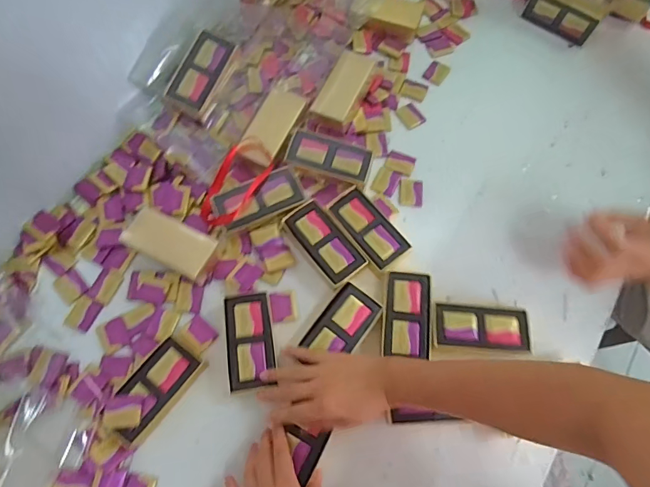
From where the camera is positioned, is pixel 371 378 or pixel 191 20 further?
pixel 191 20

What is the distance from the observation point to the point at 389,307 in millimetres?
484

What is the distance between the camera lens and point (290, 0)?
0.662 metres

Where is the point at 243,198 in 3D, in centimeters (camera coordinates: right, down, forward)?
(-10.8, -5.9, 52.4)

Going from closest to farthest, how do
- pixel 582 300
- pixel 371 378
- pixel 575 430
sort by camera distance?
pixel 575 430, pixel 371 378, pixel 582 300

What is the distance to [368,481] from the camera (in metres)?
0.457

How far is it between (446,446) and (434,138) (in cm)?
42.5

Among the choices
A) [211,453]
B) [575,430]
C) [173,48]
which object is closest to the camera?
[575,430]

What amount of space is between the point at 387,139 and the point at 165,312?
1.311 ft

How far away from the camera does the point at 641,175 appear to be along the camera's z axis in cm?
57.6

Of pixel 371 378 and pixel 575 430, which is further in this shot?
pixel 371 378

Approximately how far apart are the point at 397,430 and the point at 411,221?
0.271m

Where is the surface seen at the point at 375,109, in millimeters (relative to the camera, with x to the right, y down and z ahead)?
(78, -207, 616)

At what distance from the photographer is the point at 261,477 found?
391 mm

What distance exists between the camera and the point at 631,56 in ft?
2.161

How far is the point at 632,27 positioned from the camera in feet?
2.217

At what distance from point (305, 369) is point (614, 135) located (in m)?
0.573

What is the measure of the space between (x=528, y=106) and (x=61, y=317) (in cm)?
73.9

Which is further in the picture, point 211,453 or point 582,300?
point 582,300

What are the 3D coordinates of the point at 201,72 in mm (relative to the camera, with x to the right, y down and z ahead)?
(-169, -233, 542)

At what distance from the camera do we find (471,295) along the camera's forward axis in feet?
1.714

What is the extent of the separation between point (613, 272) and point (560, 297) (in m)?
0.099

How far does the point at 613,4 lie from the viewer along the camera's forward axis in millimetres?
667
